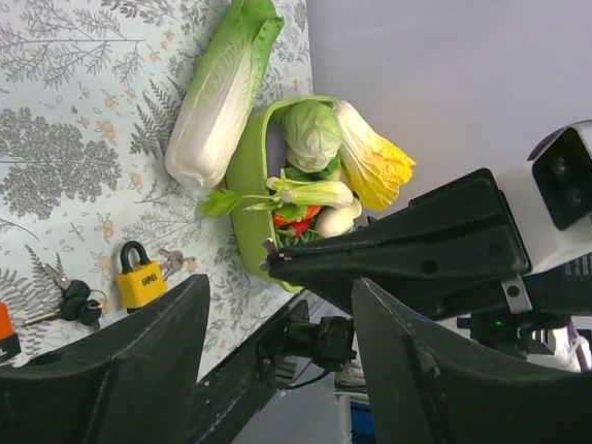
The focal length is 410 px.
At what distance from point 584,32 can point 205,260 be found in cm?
71.7

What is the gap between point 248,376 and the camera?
625 mm

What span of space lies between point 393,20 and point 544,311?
2.290 ft

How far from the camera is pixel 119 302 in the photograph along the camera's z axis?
401 millimetres

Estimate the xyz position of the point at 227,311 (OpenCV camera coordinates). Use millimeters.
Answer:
(-98, 128, 573)

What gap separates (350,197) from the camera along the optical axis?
729 mm

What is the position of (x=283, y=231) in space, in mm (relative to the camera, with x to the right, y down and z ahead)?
(-19, 15, 596)

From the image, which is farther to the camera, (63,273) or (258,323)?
(258,323)

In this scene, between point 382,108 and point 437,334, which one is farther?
point 382,108

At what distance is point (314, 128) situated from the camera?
55.5 centimetres

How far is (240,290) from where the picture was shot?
0.60 meters

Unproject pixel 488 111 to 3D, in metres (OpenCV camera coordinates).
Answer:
(0.361, -0.208, 0.773)

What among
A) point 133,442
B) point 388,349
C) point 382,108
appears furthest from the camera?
point 382,108

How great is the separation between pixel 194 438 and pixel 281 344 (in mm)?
234

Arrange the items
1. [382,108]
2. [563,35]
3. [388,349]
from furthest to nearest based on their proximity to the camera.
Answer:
1. [382,108]
2. [563,35]
3. [388,349]

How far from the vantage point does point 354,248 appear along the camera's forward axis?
0.21 metres

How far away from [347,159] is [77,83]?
466 mm

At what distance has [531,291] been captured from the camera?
0.871 ft

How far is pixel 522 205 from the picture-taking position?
0.692ft

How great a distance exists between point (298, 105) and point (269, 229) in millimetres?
182

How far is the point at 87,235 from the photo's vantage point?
36.9cm

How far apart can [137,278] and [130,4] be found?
28.2cm

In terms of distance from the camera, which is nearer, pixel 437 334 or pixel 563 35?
pixel 437 334
